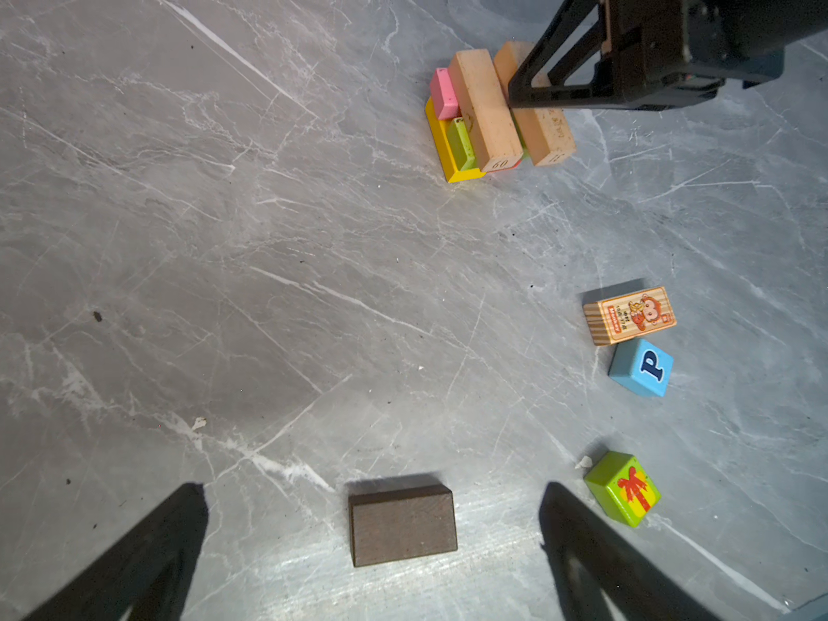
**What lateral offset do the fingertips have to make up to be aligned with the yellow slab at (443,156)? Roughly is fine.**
Approximately 5 cm right.

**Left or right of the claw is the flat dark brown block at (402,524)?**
The answer is right.

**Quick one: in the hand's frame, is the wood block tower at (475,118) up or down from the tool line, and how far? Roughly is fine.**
The gripper's vertical error to the wood block tower at (475,118), expressed in its own frame, is 9 cm up.

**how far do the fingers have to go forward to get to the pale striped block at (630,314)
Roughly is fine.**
15 cm from the fingertips.

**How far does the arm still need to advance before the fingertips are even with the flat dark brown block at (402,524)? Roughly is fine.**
6 cm along the approach axis.

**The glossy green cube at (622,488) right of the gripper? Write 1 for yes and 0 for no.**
1

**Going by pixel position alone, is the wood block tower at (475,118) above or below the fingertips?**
The wood block tower at (475,118) appears above the fingertips in the photo.

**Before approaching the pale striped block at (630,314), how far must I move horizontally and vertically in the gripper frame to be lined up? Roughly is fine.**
It's 19 cm right and 3 cm down in the gripper's frame.

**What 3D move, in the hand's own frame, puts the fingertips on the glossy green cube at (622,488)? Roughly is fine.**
Measured from the fingertips in the tool frame, the glossy green cube at (622,488) lies 16 cm right, 11 cm down and 8 cm forward.

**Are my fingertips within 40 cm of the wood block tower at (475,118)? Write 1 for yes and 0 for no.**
1

